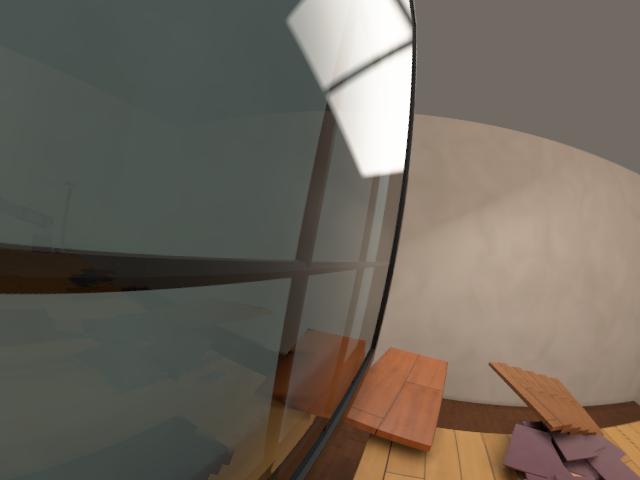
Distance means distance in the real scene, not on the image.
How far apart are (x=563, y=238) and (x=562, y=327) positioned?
2.700 feet

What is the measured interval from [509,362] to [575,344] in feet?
2.57

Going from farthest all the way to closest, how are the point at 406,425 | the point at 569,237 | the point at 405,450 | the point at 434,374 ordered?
1. the point at 569,237
2. the point at 434,374
3. the point at 406,425
4. the point at 405,450

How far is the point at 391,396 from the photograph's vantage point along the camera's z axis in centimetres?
64.0

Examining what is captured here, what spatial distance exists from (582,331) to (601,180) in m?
1.51

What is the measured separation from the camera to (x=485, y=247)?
186.6 centimetres

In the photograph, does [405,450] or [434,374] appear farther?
[434,374]

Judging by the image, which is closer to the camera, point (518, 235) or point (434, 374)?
point (434, 374)

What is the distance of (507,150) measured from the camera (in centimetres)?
182.3

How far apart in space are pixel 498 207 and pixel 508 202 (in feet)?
0.38

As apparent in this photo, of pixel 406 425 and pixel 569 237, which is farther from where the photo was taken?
pixel 569 237

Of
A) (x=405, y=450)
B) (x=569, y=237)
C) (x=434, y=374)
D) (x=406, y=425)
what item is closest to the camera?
(x=405, y=450)

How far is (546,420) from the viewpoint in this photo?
0.37 metres

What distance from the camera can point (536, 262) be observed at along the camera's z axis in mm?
1673

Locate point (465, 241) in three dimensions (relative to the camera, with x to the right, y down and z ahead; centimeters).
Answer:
(123.7, 1.3, 193.5)

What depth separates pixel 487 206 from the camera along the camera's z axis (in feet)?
6.17

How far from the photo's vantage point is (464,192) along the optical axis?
1963mm

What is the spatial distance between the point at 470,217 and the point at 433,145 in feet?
2.42

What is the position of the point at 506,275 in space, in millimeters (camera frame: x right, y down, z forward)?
(1600, 304, 1775)

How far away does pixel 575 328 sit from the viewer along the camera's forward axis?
143.2 centimetres

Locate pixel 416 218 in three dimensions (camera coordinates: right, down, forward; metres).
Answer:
(0.835, -0.186, 2.101)

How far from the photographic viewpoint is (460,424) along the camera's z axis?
1418mm

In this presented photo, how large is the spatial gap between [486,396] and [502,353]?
44.7 centimetres
